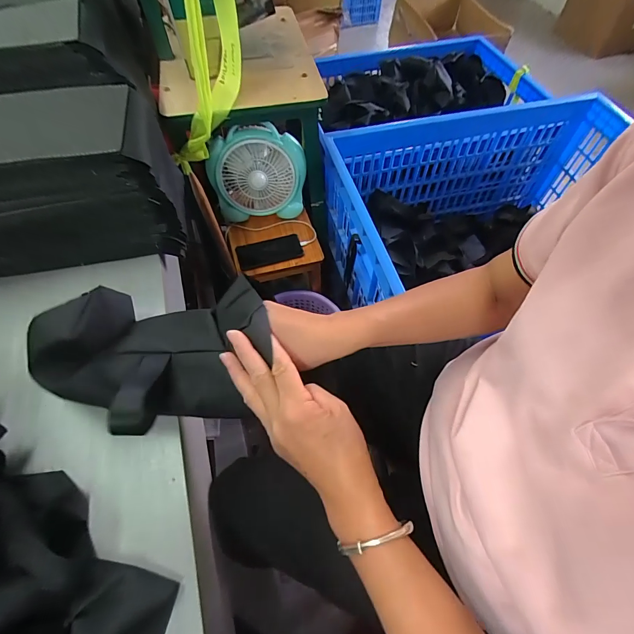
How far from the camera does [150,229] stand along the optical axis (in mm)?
492

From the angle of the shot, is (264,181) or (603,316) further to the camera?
(264,181)

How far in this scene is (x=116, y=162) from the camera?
0.42 meters

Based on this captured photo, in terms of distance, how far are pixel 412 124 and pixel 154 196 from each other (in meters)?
0.75

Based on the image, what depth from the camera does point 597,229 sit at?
225 millimetres

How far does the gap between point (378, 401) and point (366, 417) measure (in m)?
0.03

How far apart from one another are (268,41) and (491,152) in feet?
2.28

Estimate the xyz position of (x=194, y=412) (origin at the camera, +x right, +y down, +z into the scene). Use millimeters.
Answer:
(-123, 97, 360)

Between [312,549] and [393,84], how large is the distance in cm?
145.0

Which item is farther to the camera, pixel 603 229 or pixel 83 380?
pixel 83 380

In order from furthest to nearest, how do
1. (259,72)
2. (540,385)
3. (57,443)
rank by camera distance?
(259,72) → (57,443) → (540,385)

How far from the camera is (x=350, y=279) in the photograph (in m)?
1.01

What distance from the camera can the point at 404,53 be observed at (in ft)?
4.31

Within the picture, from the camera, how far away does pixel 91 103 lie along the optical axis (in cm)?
48.1

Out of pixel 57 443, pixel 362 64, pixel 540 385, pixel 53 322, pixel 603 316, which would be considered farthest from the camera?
pixel 362 64

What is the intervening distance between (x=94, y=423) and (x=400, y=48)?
1.54m

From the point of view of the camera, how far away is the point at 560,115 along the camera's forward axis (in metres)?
1.02

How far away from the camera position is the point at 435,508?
0.39 meters

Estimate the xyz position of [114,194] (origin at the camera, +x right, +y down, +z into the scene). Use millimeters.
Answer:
(-249, -150, 440)

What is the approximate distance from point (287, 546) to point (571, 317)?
38.4 centimetres

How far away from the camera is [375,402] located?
52.9 cm

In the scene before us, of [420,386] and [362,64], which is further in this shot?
[362,64]

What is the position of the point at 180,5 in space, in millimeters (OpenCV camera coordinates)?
(-248, -567, 649)
